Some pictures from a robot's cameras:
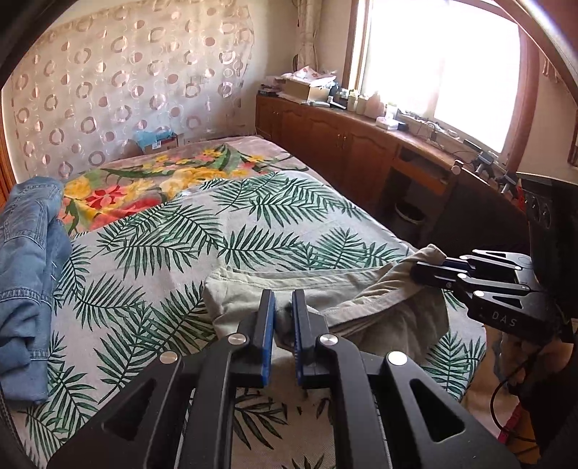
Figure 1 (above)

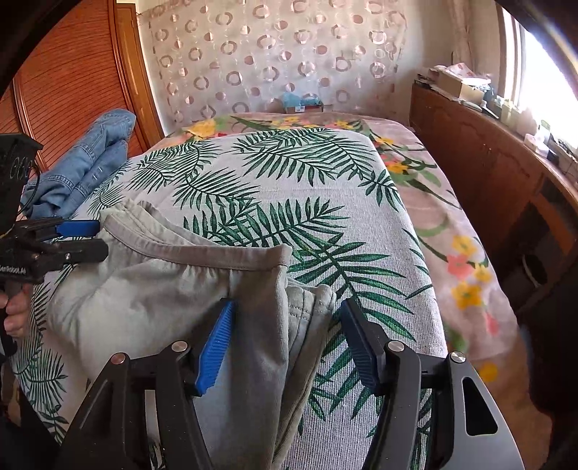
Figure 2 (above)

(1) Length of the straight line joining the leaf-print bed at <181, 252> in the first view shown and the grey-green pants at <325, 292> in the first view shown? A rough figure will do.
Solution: Roughly 173mm.
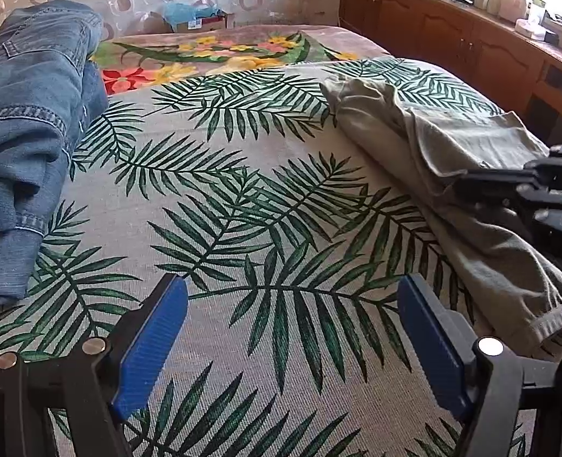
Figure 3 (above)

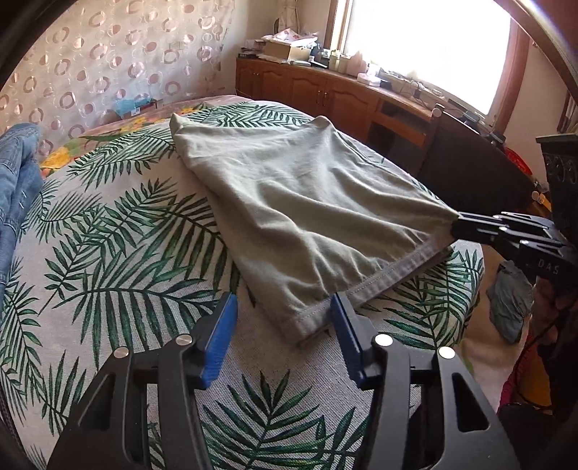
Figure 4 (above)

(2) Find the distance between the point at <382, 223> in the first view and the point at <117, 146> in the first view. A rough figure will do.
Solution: Roughly 2137mm.
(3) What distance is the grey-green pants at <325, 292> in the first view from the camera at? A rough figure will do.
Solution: Roughly 218mm.
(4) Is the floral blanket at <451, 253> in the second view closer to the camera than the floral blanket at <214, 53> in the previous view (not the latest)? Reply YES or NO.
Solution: YES.
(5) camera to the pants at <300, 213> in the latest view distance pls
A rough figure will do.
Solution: Roughly 160mm.
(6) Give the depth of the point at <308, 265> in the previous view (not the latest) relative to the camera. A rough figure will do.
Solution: Roughly 189mm.
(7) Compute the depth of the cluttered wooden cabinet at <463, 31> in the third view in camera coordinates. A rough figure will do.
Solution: Roughly 1136mm.
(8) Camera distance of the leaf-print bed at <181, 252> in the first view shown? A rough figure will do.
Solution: Roughly 251mm.
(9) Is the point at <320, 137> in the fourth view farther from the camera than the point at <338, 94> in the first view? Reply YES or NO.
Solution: NO.
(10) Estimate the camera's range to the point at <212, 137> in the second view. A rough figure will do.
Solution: Roughly 1040mm.
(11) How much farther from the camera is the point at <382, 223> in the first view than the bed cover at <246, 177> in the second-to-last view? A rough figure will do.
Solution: 1155mm.
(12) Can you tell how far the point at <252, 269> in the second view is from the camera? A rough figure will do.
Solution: Roughly 135mm.
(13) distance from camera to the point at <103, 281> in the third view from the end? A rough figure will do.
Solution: Roughly 137mm.
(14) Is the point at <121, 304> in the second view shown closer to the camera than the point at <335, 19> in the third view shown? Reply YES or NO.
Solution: YES.
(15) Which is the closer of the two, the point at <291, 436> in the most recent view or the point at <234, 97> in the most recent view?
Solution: The point at <291, 436> in the most recent view.
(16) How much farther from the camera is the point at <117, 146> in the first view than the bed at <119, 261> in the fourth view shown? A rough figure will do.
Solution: 1203mm.
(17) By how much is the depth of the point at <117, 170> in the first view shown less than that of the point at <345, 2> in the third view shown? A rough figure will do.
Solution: 867mm.
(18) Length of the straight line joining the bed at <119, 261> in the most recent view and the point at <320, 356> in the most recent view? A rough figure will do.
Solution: Roughly 151mm.
